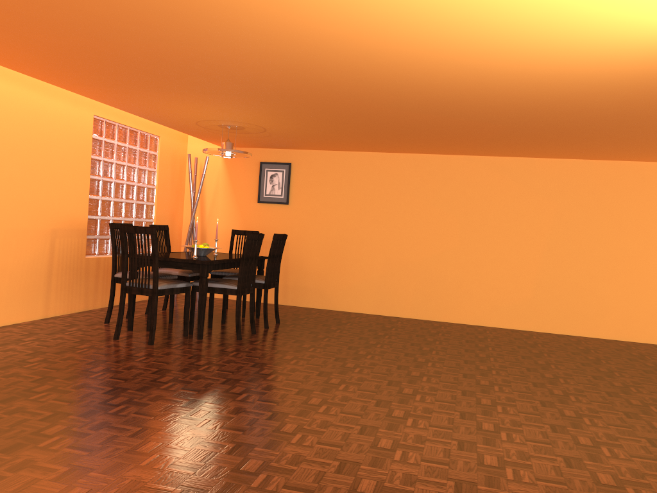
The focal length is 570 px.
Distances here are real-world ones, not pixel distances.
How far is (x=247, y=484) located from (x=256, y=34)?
6.11 ft

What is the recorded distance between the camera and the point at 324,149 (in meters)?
6.06

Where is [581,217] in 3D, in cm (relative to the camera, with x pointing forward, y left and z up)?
(552, -246, 28)

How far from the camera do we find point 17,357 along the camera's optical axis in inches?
130

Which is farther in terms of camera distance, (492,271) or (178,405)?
(492,271)

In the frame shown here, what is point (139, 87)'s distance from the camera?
3.76 metres

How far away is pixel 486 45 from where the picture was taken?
2.48 m

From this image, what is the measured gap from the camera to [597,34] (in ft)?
7.43

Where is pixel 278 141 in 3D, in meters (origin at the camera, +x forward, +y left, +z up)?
(5.73, 0.50, 1.06)

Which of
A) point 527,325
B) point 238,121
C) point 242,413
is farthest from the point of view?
point 527,325

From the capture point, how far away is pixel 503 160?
5698mm

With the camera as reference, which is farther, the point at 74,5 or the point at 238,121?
the point at 238,121

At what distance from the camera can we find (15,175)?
4.14 metres

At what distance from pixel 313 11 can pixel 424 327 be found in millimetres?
3717

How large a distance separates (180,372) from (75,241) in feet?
7.24

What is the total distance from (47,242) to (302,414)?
9.60 feet

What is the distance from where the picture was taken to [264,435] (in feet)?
7.70

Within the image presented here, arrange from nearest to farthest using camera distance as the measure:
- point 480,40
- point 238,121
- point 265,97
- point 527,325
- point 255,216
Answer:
point 480,40
point 265,97
point 238,121
point 527,325
point 255,216

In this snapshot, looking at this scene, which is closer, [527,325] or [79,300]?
[79,300]

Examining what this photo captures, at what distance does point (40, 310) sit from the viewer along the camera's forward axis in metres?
4.49

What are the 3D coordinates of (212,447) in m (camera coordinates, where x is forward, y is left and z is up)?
(2.18, 0.44, -0.77)

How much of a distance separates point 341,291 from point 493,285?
1.58m

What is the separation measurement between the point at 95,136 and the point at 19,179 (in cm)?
97
